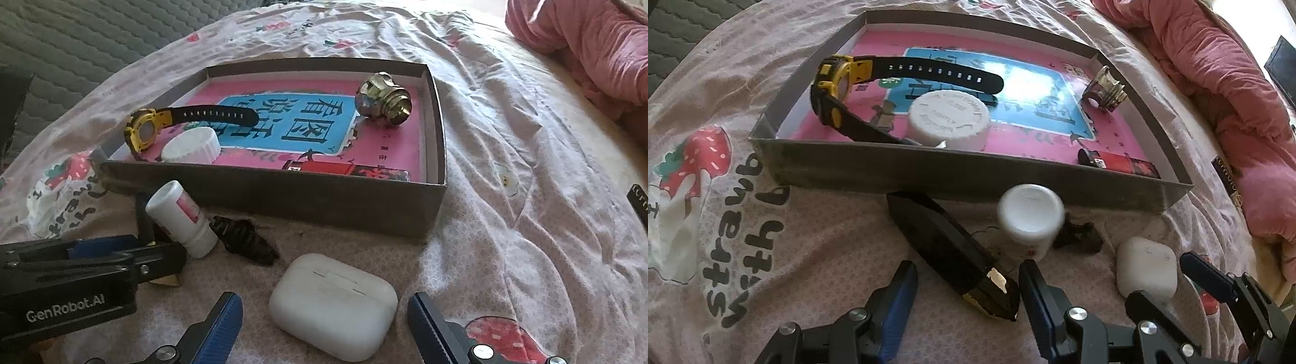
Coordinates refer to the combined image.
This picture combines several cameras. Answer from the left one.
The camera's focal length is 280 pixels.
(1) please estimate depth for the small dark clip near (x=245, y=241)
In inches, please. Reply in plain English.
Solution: It's 6.0 inches away.
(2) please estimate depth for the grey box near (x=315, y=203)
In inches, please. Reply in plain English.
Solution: It's 6.0 inches away.
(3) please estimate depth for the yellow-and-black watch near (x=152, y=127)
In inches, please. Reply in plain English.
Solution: It's 9.0 inches away.
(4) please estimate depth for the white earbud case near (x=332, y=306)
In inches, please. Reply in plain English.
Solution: It's 4.8 inches away.
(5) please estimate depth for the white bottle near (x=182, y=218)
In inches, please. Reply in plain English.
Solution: It's 5.4 inches away.
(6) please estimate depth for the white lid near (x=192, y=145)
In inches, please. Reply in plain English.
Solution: It's 7.5 inches away.
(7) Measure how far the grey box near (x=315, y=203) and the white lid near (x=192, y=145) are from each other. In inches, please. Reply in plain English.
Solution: 4.6 inches
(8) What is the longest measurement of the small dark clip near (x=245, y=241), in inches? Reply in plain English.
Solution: It's about 1.6 inches long.
